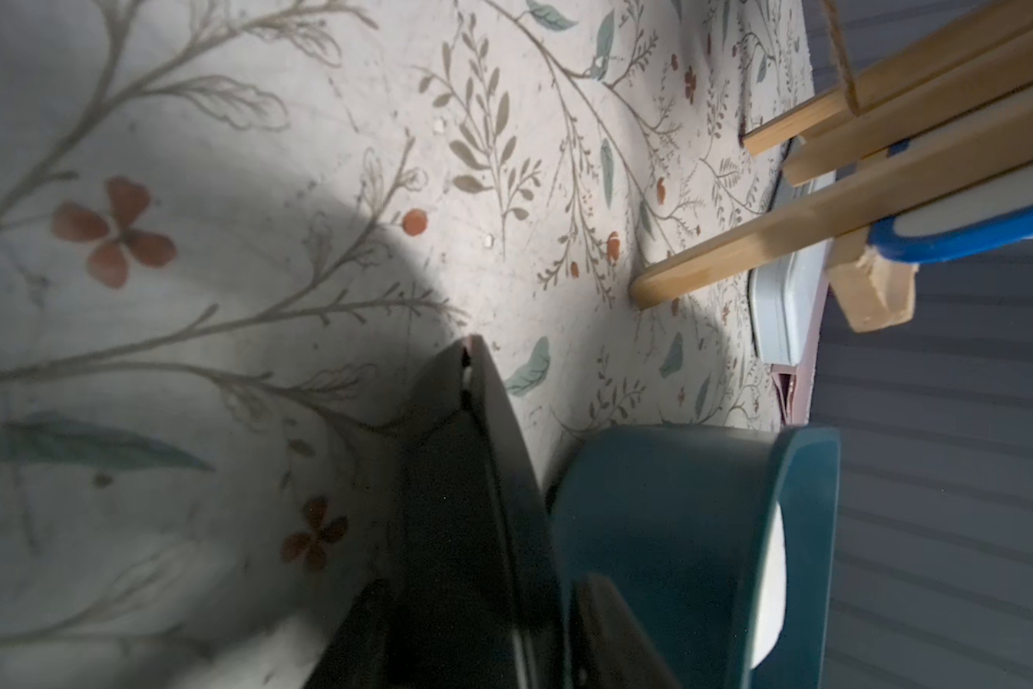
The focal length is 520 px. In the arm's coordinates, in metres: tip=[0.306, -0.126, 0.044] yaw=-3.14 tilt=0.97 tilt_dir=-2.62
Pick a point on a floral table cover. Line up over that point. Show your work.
Floral table cover: pixel (186, 127)
Where the gripper would land: (371, 551)
Error right in the image ≈ -0.037 m
Error up in the image ≈ 0.077 m
Image right, in the arm's axes = (cos(yaw), sin(yaw)) = (cos(-3.14), sin(-3.14)) = (-1.000, -0.002)
Image up, in the arm's axes = (-sin(yaw), cos(yaw)) = (0.002, -1.000)
Move = error right × image right + error up × image up = -0.037 × (-1.000, -0.002) + 0.077 × (0.002, -1.000) = (0.037, -0.077) m
Goal = tip + move = (0.306, -0.126) + (0.037, -0.077) = (0.343, -0.203) m
Distance to move = √(0.037² + (-0.077)²) = 0.085 m
Lined up before the move (within 0.02 m)? 0.085 ≥ 0.02, so no
